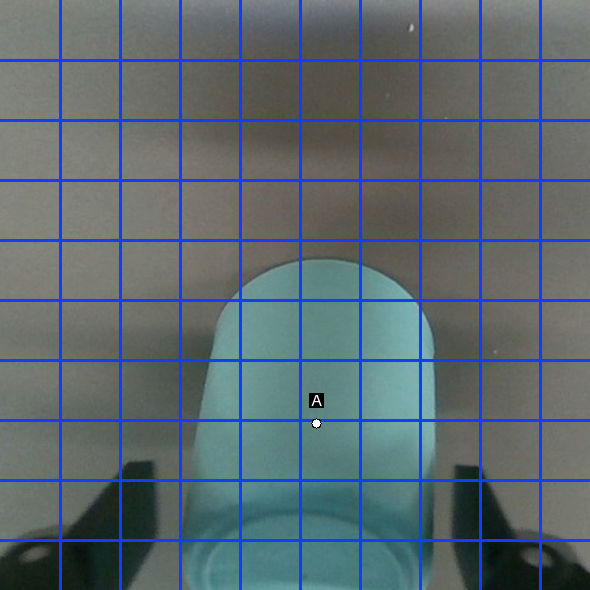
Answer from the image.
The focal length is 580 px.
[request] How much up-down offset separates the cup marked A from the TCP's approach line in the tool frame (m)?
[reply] 0.032 up
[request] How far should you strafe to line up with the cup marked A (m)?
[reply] 0.004 to the right
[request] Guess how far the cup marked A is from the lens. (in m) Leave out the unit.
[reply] 0.126
